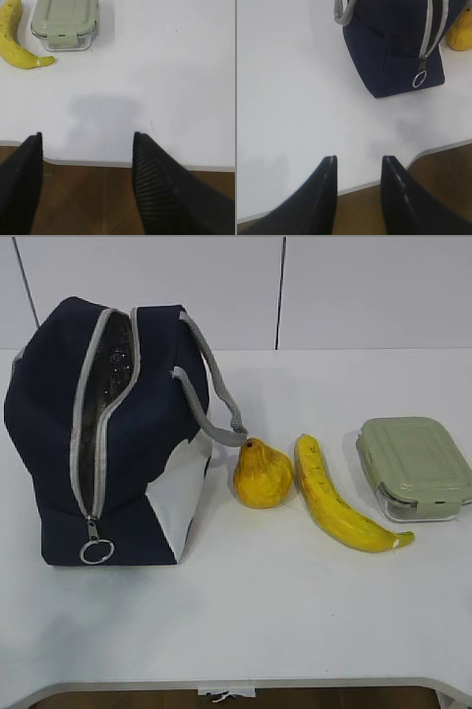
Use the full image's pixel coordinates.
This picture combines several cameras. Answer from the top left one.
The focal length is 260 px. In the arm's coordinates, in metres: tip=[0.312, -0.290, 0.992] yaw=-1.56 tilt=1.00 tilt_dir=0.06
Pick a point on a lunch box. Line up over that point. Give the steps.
Lunch box: pixel (67, 16)
Spot straight below the gripper: (97, 219)
Offset right in the image ≈ -0.037 m
Offset up in the image ≈ 0.288 m
Image right, in the arm's axes = (cos(yaw), sin(yaw)) = (cos(-1.56), sin(-1.56)) = (0.011, -1.000)
Image up, in the arm's axes = (-sin(yaw), cos(yaw)) = (1.000, 0.011)
Move = offset right × image right + offset up × image up = -0.037 × (0.011, -1.000) + 0.288 × (1.000, 0.011) = (0.288, 0.040) m
Target = tip + move = (0.312, -0.290) + (0.288, 0.040) = (0.600, -0.250) m
Distance to move = √(0.288² + 0.040²) = 0.291 m
Lined up before moving (within 0.02 m)? 0.291 ≥ 0.02, so no
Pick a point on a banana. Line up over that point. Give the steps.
Banana: pixel (13, 41)
Spot straight below the gripper: (97, 219)
Offset right in the image ≈ -0.127 m
Offset up in the image ≈ 0.265 m
Image right, in the arm's axes = (cos(yaw), sin(yaw)) = (cos(-1.56), sin(-1.56)) = (0.011, -1.000)
Image up, in the arm's axes = (-sin(yaw), cos(yaw)) = (1.000, 0.011)
Move = offset right × image right + offset up × image up = -0.127 × (0.011, -1.000) + 0.265 × (1.000, 0.011) = (0.264, 0.130) m
Target = tip + move = (0.312, -0.290) + (0.264, 0.130) = (0.576, -0.160) m
Distance to move = √(0.264² + 0.130²) = 0.294 m
Lined up before moving (within 0.02 m)? 0.294 ≥ 0.02, so no
